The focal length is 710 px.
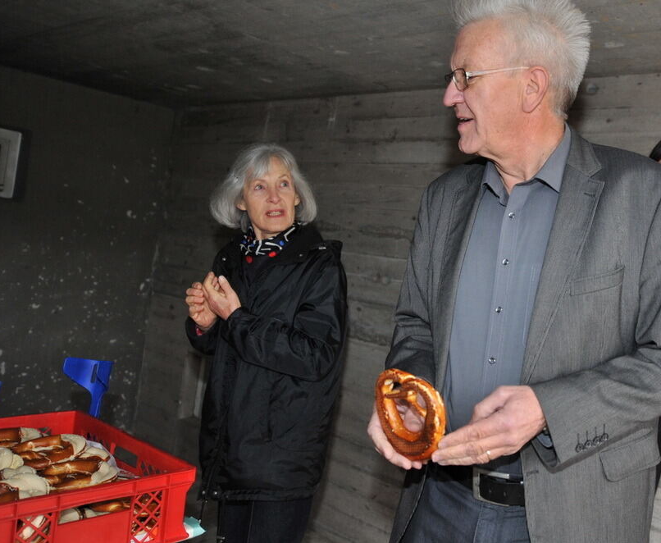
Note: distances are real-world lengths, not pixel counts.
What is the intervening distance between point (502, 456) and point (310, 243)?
122cm

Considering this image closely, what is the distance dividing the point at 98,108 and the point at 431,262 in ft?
12.5

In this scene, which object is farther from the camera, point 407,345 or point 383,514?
point 383,514

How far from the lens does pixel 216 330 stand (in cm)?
256

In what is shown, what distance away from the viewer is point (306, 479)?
2279 mm

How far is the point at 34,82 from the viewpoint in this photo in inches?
176

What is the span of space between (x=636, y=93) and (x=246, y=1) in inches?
64.0

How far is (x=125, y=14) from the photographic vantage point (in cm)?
295

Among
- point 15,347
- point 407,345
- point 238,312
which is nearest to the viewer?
point 407,345

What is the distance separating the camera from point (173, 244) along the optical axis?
513 centimetres

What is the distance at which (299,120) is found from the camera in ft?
14.1

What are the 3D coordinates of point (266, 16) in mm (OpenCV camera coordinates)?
(-253, -999, 2778)

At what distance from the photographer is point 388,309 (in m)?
3.73

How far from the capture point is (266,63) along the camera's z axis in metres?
3.55

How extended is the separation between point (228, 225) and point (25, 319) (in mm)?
2396

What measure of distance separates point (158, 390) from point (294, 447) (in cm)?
308

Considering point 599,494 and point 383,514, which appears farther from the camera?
point 383,514

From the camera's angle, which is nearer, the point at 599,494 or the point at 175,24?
the point at 599,494

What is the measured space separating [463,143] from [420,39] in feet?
4.70

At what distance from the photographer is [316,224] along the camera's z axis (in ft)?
13.8

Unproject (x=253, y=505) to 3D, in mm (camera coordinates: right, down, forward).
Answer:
(-245, 748, 2269)

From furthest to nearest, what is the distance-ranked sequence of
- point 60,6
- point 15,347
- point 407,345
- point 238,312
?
point 15,347, point 60,6, point 238,312, point 407,345

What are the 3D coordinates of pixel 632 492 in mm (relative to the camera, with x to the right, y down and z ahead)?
(574, 420, 1353)
